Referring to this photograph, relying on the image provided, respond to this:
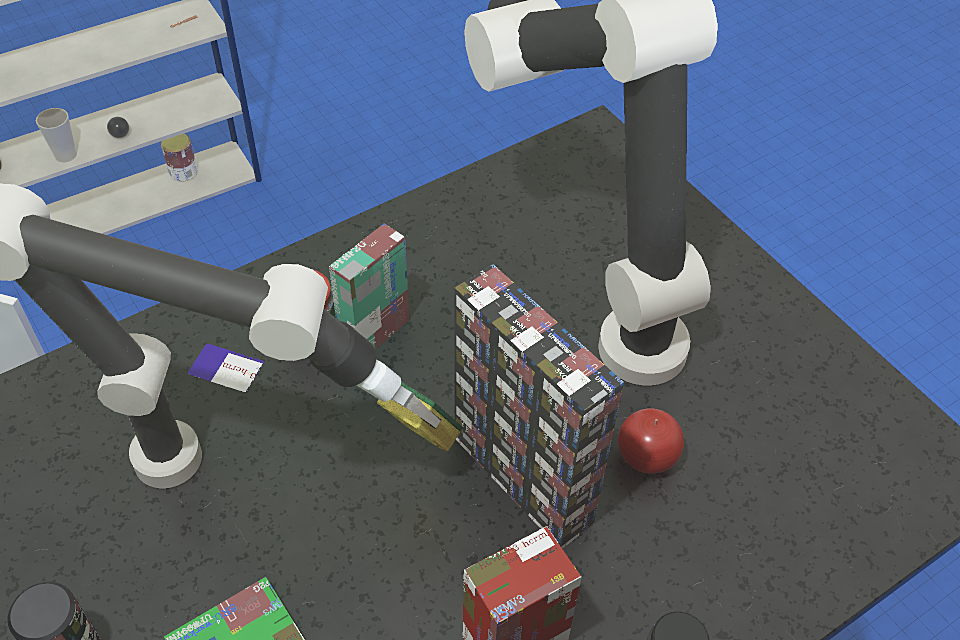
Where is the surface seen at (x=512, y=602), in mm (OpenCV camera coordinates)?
(32, 275, 1052)

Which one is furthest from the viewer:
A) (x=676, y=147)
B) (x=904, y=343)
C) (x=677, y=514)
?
(x=904, y=343)

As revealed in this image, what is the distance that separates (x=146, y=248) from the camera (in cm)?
101.7

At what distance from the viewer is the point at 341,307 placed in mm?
1371

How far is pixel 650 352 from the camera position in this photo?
4.613 feet

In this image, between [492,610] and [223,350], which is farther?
[223,350]

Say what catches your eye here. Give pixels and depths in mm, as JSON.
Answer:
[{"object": "sponge", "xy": [416, 422], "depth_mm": 1169}]

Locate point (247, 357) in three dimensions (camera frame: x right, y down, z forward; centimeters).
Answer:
(-31.0, 5.0, 144.1)

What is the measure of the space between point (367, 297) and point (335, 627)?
404mm

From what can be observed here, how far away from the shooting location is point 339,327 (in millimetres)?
1056

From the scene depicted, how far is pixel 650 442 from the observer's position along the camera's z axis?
129.1 centimetres

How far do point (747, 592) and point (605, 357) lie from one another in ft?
1.16

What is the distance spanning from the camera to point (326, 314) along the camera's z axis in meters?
1.04

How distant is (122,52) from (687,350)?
159.4 cm

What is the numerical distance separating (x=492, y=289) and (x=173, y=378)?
0.51 meters

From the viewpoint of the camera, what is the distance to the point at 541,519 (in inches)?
50.16

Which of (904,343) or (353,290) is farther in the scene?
(904,343)

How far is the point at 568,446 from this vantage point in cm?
111.4
